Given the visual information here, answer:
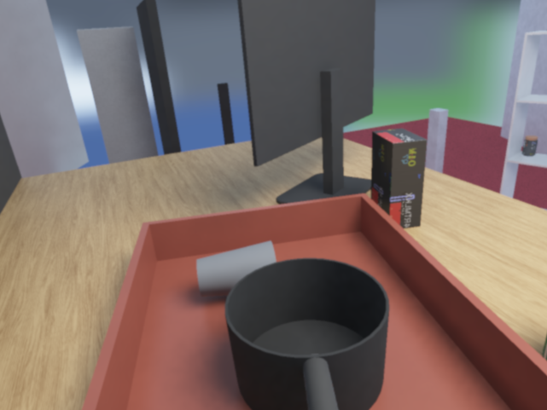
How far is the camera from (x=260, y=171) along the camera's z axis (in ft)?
3.820

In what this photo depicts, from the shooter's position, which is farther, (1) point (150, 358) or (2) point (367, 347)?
(1) point (150, 358)

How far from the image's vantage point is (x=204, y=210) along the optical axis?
3.028ft

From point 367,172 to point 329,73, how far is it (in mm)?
345

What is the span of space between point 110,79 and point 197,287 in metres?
1.608

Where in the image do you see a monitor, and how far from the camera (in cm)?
[297, 62], 76.9 cm

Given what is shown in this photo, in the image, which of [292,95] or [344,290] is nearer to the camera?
[344,290]

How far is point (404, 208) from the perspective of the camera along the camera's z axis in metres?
0.749

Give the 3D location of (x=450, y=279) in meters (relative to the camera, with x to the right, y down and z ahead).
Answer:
(0.209, 0.088, 0.473)

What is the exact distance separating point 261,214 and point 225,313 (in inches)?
12.66

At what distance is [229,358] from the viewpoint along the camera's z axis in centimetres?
48.1

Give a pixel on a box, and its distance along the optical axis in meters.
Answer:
(398, 175), 0.722 meters

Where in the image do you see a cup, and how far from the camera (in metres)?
(231, 268), 0.558 metres

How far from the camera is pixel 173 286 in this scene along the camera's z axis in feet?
2.085

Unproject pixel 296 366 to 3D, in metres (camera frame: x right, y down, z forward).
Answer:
(0.020, 0.140, 0.348)

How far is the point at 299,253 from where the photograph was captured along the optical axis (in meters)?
0.702

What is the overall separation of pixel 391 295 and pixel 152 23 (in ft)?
4.594

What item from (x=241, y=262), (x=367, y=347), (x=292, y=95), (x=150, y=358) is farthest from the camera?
(x=292, y=95)

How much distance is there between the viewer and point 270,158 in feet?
2.457

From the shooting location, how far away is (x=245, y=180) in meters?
1.104
